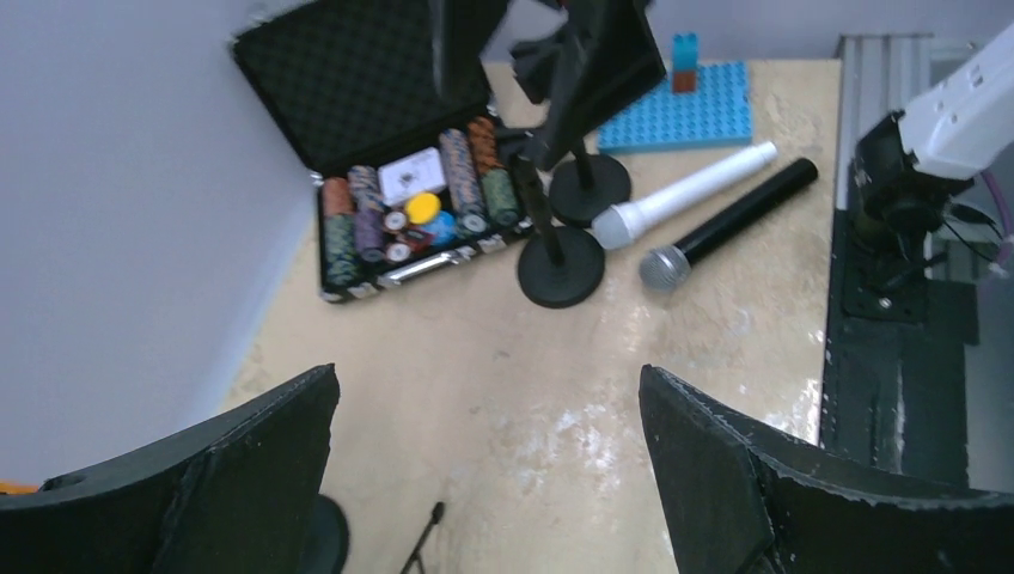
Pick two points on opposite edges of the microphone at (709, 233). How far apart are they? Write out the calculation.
Physical span ≈ 23.6 cm
Edge pixels: (644, 284), (804, 159)
Span in pixels = √((804 - 644)² + (284 - 159)²) = 203 px
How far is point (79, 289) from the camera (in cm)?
54.3
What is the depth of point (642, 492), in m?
0.505
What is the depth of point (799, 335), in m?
0.530
